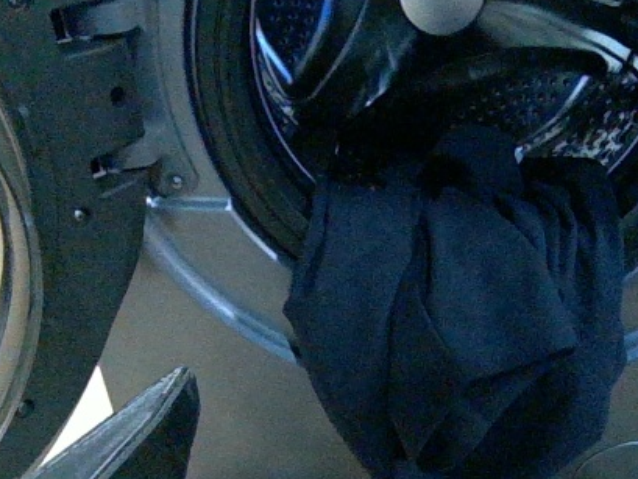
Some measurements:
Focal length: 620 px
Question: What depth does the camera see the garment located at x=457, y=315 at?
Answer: 16.3 in

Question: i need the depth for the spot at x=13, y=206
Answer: 12.4 in

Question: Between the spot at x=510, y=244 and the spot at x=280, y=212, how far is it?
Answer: 7.2 in

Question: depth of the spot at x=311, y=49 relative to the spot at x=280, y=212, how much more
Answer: 11.6 in

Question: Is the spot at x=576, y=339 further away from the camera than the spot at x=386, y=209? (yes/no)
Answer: no

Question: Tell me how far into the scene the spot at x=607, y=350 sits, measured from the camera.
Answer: 17.1 in

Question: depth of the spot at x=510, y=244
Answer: 16.6 in

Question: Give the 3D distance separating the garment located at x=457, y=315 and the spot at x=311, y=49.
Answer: 19.3 in

